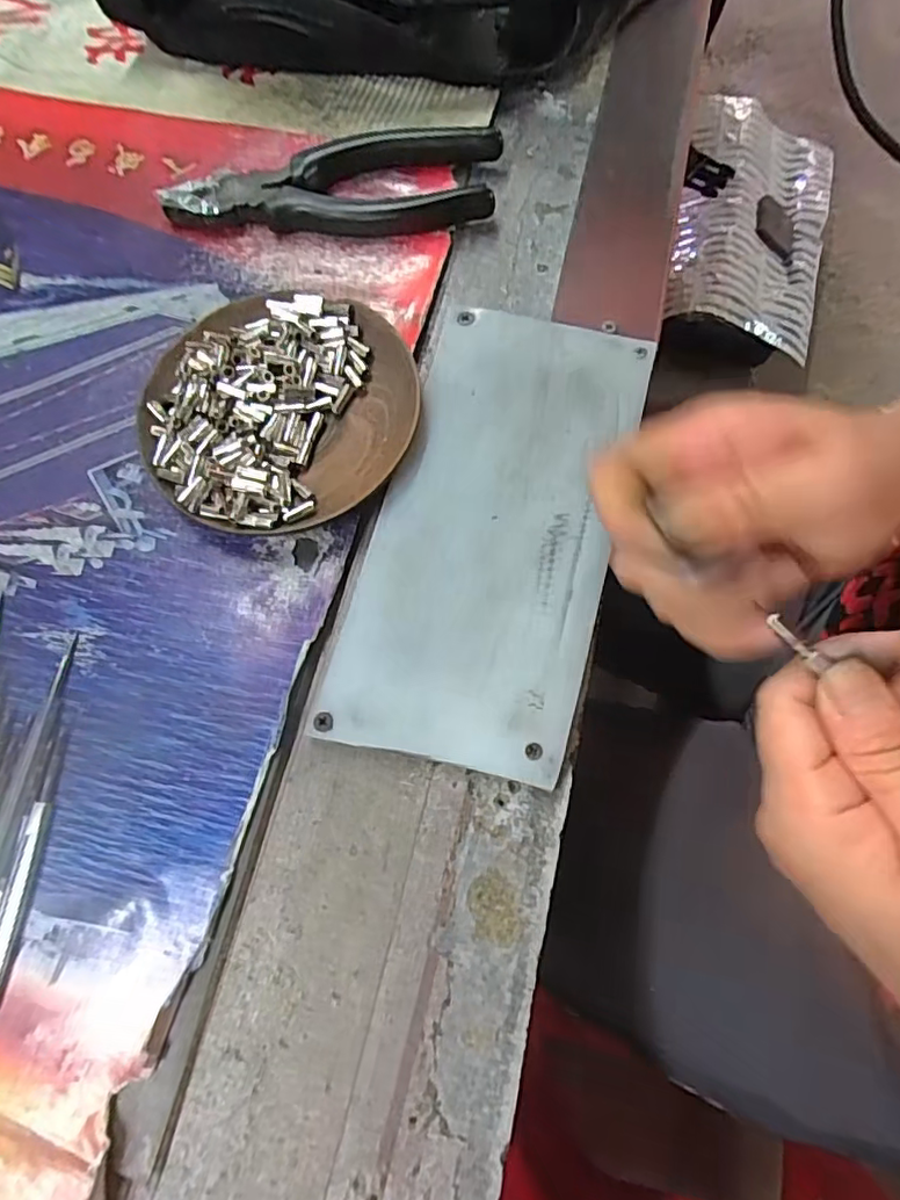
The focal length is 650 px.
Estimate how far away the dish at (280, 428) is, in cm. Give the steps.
Edges: (138, 412), (420, 412)
Physical size across the line of sight ≈ 12.1 cm
Size in pixels = 420 - 138 = 282 px
Depth = focal length · physical size / size in pixels = 650 · 12.1 / 282 = 27.9 cm
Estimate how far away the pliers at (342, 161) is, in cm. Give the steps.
Edges: (162, 207), (492, 190)
Physical size across the line of sight ≈ 16.3 cm
Size in pixels = √((492 - 162)² + (207 - 190)²) = 330 px
Depth = focal length · physical size / size in pixels = 650 · 16.3 / 330 = 32.1 cm
